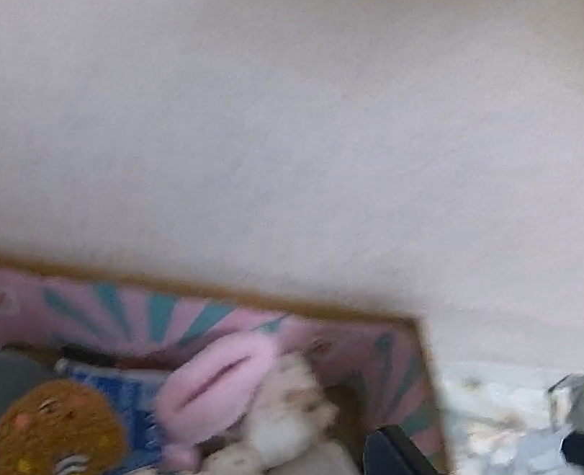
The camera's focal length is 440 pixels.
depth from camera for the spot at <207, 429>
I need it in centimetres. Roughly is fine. About 26 cm.
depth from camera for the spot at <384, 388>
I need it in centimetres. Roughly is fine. About 35 cm.
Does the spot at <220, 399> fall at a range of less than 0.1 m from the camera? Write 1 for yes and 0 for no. 0
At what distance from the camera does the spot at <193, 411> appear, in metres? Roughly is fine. About 0.26 m.
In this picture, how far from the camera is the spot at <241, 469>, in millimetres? About 259 mm.
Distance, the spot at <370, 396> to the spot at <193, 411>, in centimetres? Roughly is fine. About 17 cm.
